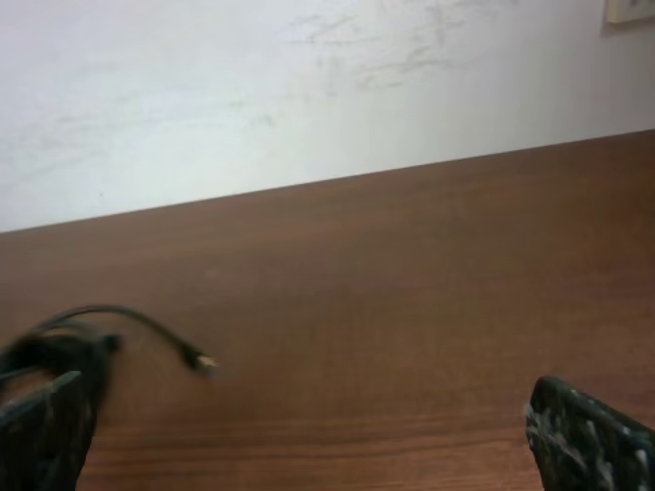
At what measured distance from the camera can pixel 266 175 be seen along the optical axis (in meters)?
0.620

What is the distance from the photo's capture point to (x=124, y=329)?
16.09 inches

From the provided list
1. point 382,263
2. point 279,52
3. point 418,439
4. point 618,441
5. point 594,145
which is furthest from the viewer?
point 594,145

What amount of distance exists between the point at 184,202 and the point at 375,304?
379 mm

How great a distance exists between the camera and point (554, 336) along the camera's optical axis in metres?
0.322

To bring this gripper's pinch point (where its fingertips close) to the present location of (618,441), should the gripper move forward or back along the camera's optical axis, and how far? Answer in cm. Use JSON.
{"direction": "back", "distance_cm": 2.5}

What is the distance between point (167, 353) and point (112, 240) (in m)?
0.271

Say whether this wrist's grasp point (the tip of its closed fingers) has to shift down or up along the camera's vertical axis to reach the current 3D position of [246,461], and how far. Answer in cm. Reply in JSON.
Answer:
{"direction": "down", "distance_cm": 10.0}

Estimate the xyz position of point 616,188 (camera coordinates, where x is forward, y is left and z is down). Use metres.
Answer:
(0.479, -0.307, -0.060)

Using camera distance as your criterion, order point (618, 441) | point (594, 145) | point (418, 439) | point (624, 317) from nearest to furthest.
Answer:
point (618, 441)
point (418, 439)
point (624, 317)
point (594, 145)

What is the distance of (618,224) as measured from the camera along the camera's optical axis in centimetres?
42.5

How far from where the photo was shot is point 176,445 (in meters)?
0.291

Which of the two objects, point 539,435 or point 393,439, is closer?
point 539,435

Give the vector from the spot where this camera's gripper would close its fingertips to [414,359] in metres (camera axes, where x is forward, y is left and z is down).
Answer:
(0.228, -0.066, 0.048)

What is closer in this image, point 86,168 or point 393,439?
point 393,439

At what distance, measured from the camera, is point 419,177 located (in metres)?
0.583

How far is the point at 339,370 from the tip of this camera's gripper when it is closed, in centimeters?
23.9

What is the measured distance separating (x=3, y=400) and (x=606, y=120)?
28.58 inches

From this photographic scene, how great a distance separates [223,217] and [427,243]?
0.898ft

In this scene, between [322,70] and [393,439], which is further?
[322,70]

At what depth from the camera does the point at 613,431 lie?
0.235 feet

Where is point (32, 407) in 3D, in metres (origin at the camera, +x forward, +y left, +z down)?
(0.074, 0.051, 0.028)

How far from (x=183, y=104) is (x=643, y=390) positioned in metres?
0.553

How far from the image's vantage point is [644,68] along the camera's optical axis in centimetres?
55.4

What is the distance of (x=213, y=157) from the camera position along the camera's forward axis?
23.88 inches

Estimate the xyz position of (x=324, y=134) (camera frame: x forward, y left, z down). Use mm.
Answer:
(592, 5, -149)

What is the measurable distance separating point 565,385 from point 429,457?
19.7cm
